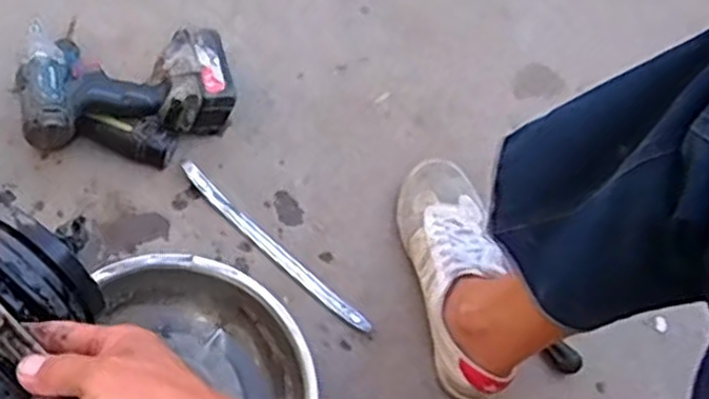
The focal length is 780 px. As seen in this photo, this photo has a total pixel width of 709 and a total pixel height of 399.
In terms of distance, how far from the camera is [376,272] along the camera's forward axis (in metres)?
0.889

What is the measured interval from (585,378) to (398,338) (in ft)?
0.658

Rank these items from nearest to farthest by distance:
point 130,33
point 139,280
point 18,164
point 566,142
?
point 566,142 < point 139,280 < point 18,164 < point 130,33

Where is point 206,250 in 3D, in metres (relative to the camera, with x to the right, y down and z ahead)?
(-0.166, 0.057, 0.861)

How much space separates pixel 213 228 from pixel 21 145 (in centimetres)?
24.6

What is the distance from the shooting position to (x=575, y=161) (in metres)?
0.666

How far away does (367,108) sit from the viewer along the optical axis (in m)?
0.979

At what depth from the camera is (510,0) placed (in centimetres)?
110.0

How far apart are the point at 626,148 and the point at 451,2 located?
1.618 ft

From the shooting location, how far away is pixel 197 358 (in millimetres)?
791

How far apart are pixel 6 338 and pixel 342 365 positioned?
47.1cm

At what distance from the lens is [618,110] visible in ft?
2.086

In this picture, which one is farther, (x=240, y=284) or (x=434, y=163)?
(x=434, y=163)

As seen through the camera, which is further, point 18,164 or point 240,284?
point 18,164

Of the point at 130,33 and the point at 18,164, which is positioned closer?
the point at 18,164

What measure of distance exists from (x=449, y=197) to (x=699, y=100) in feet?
1.291

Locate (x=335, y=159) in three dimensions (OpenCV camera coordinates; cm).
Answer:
(-2.6, -4.7, 94.3)

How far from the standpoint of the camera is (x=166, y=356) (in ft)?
1.220

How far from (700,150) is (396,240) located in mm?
425

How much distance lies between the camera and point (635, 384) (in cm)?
89.2

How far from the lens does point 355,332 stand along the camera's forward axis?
852 mm

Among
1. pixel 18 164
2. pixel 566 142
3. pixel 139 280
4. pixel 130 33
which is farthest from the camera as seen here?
pixel 130 33

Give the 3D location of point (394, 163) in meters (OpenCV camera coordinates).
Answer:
(0.043, -0.041, 0.949)
